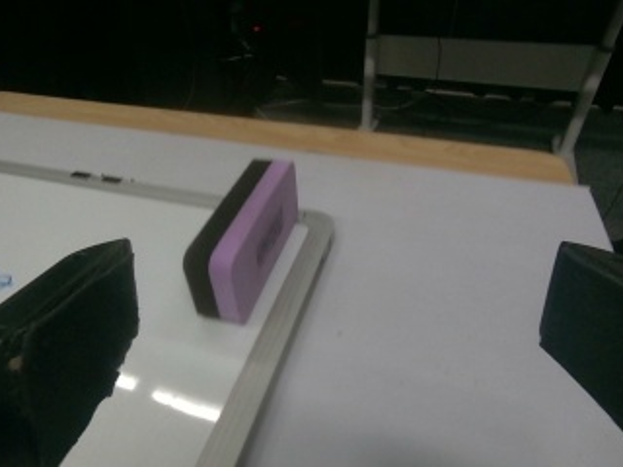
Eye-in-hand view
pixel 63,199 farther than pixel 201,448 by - 0.153 m
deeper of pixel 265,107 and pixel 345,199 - Pixel 265,107
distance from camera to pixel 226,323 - 0.244 m
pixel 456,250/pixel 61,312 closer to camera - Pixel 61,312
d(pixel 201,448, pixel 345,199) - 0.220 m
